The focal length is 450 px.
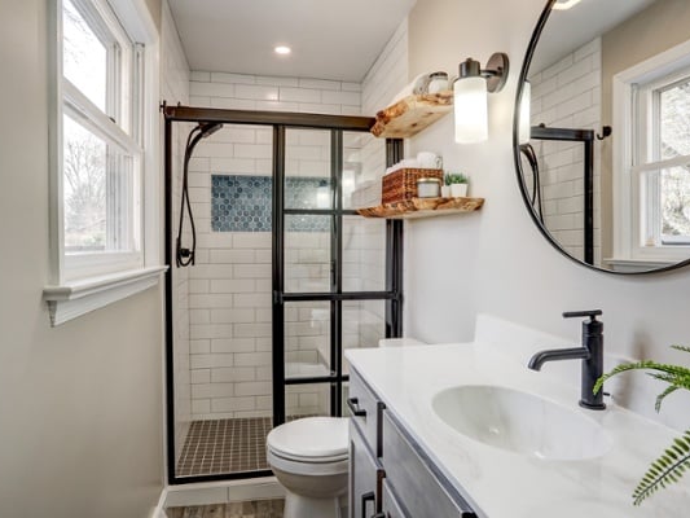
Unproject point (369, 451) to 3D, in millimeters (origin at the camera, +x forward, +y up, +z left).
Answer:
(1291, -552, -71)

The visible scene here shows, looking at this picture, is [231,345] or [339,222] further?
[231,345]

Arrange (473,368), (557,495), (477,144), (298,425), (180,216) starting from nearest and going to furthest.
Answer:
(557,495)
(473,368)
(477,144)
(298,425)
(180,216)

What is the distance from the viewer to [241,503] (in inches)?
94.0

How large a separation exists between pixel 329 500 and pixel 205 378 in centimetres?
164

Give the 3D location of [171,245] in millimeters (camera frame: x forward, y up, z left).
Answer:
(2381, 72, 913)

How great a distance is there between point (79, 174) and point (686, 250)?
1.56 meters

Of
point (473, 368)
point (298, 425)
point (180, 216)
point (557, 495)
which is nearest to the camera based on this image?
point (557, 495)

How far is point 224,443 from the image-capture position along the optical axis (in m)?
2.89

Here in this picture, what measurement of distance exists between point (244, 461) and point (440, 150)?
2.04 m

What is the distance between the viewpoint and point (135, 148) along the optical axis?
183 centimetres

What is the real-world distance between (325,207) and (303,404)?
1.10 metres

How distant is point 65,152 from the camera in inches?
48.2

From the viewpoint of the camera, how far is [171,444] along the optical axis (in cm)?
237

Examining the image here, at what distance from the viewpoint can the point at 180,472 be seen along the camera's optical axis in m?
2.46

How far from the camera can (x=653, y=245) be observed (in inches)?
37.7

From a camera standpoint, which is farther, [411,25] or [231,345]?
[231,345]

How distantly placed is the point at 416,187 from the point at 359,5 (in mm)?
1137

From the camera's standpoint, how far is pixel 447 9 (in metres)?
1.95

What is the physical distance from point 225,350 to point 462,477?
2798 mm

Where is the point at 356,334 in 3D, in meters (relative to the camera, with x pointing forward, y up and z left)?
(2.58, -0.43, -0.07)

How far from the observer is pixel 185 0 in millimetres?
2321
